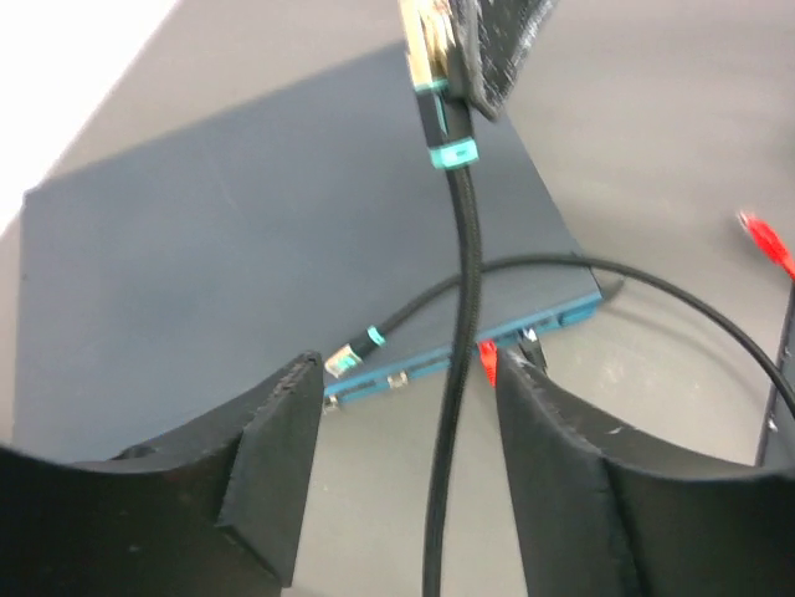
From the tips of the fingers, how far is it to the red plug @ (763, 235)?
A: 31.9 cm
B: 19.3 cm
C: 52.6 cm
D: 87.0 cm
A: 31.9 cm
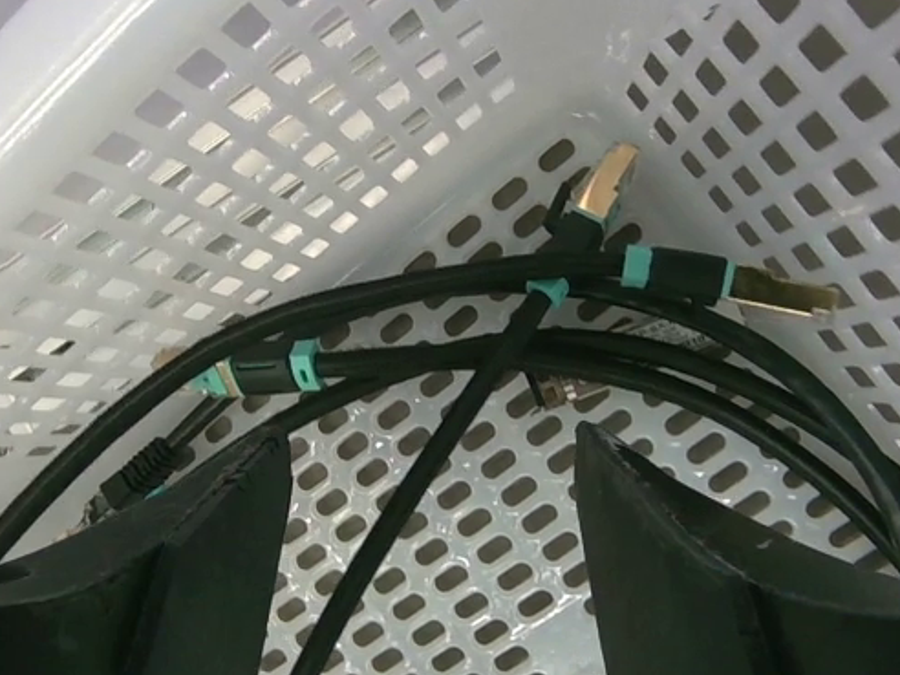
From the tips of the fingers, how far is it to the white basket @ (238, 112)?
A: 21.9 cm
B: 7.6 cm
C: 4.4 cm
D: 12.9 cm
B: 7.6 cm
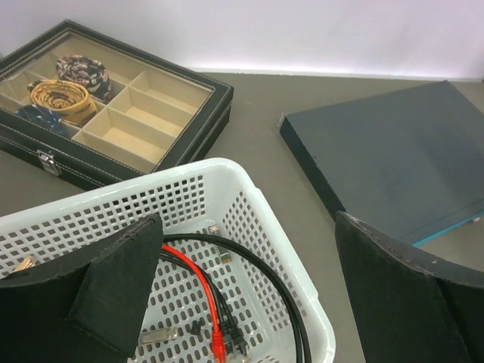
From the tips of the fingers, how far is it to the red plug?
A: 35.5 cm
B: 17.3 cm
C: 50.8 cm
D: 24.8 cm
D: 24.8 cm
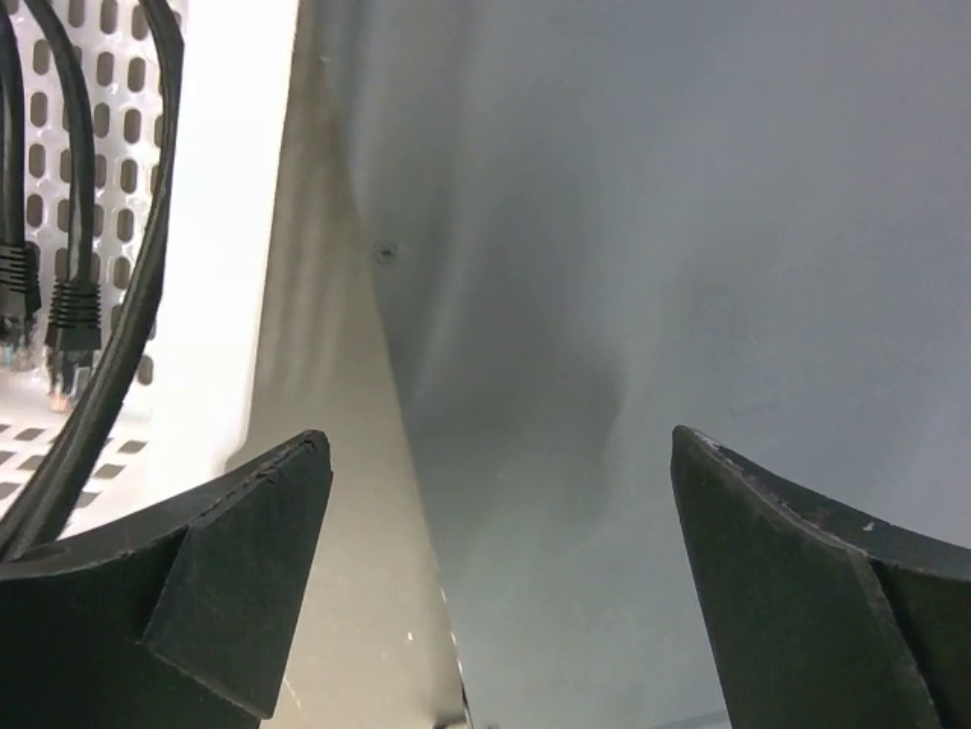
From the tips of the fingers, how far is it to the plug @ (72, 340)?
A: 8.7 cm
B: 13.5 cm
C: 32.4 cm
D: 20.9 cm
B: 13.5 cm
